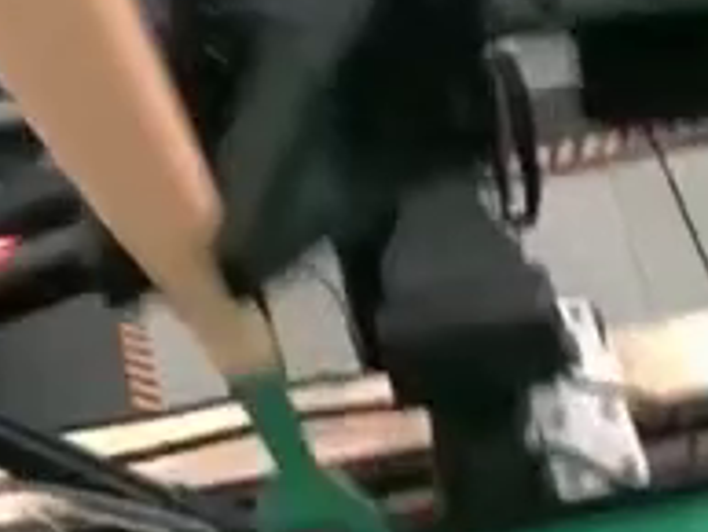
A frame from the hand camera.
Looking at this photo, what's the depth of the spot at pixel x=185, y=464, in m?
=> 0.715m
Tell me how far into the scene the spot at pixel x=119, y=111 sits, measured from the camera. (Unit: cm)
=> 15.2cm
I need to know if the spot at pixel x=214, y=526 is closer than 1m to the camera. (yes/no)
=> yes
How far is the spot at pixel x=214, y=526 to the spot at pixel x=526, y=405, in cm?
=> 17.4cm
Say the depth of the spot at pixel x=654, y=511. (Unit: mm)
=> 629mm
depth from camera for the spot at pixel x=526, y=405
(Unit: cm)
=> 62.5cm
